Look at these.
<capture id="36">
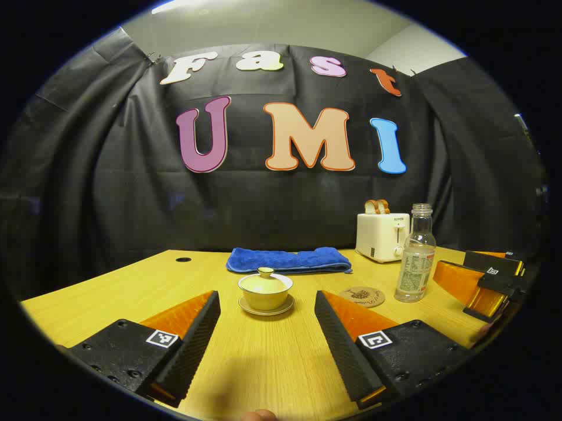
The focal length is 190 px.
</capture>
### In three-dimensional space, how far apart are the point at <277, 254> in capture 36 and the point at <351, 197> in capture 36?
I'd say 0.371 metres.

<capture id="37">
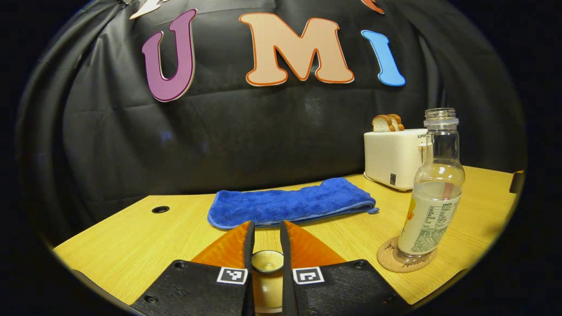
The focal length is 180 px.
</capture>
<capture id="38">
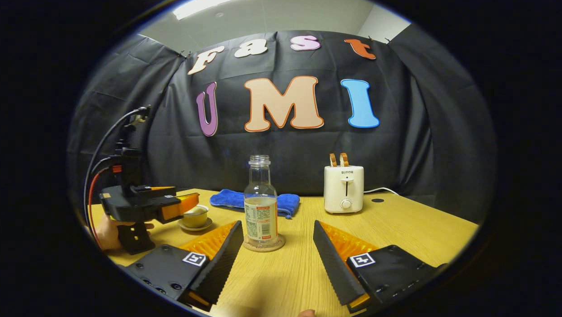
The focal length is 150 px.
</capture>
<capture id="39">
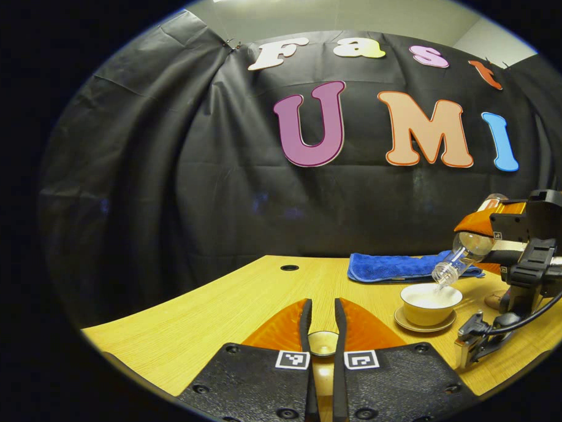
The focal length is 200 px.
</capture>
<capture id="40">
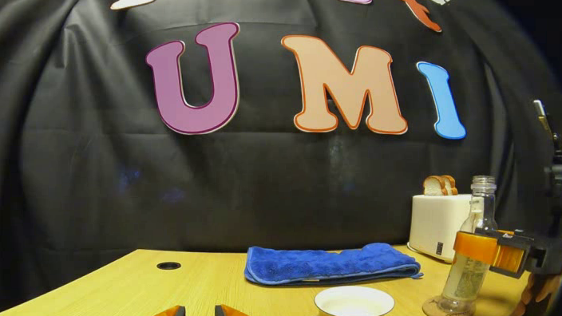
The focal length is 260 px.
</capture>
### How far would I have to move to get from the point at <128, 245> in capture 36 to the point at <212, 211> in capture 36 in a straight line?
About 0.394 metres apart.

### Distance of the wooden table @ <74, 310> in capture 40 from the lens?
The depth is 0.190 metres.

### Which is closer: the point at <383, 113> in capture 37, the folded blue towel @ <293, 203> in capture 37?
Looks like the folded blue towel @ <293, 203> in capture 37.

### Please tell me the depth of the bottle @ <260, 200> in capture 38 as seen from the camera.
It's 0.254 metres away.

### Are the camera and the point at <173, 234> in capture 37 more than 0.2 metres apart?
Yes.

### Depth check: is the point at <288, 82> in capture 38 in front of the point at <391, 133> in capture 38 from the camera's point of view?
No.

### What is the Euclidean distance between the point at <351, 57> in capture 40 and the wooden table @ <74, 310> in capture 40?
0.896 metres or so.

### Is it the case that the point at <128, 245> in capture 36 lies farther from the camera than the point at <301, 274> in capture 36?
Yes.

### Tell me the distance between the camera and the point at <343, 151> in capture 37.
It's roughly 0.529 metres from the lens.

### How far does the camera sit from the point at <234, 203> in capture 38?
0.499 metres from the camera.

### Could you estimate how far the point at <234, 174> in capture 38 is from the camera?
The camera is 0.766 metres from the point at <234, 174> in capture 38.

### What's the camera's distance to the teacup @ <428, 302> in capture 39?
Around 0.168 metres.

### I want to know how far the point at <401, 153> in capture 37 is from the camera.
That's 0.314 metres.

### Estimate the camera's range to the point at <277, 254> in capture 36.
Roughly 0.535 metres from the viewpoint.

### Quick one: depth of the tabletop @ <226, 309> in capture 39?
Roughly 0.291 metres from the viewpoint.

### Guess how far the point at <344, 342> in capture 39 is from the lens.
I'd say 0.074 metres.

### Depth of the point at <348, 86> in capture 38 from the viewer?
Depth: 0.636 metres.

